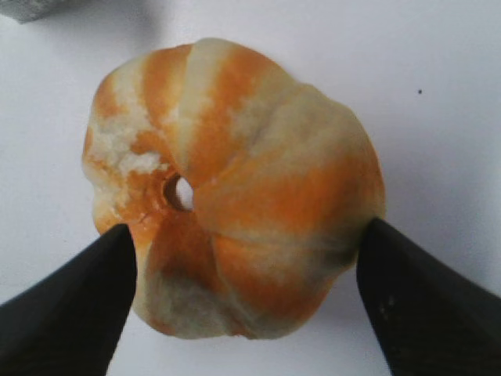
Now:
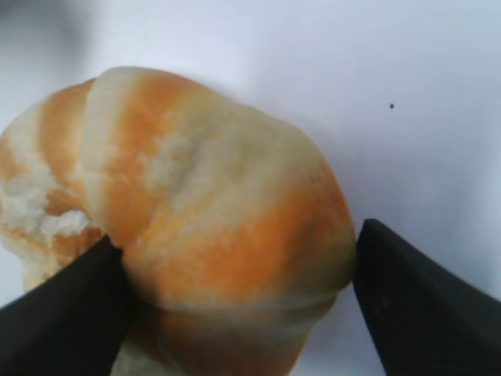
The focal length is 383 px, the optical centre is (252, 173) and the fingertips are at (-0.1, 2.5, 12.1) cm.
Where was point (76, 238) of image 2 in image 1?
[146, 177]
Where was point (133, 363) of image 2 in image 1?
[182, 292]
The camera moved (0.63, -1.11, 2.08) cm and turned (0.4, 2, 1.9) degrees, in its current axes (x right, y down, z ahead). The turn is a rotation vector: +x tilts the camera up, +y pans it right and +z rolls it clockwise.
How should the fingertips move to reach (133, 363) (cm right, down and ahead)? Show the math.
Same point in image 1: (182, 292)
Lens distortion: small
Without the rotation = (182, 292) rotated by (-0.4, -2, -1.9) degrees = (172, 298)
Shift in y = 298 − 363 = -65 px
Pixels from centre = 298 − 173 = 125 px
Depth = (focal length × move down − pixels from centre × move ahead) ÷ shift = (383 × (-1.11) − 125 × 2.08) ÷ (-65) = (-425.13 − 260) ÷ (-65) = -685.13 ÷ (-65) = 10.5 cm
Right of the camera = (x − centre x) × depth ÷ focal length = (133 − 252) × 10.5 ÷ 383 = -3.3 cm
Down from the camera = (y − centre y) × depth ÷ focal length = (363 − 173) × 10.5 ÷ 383 = 5.2 cm
From the fingertips = (right, down, depth) − fingertips = (-3.3, 5.2, 10.5) − (-0.1, 2.5, 12.1) = (-3.2, 2.7, -1.6) cm
Between the fingers? maybe
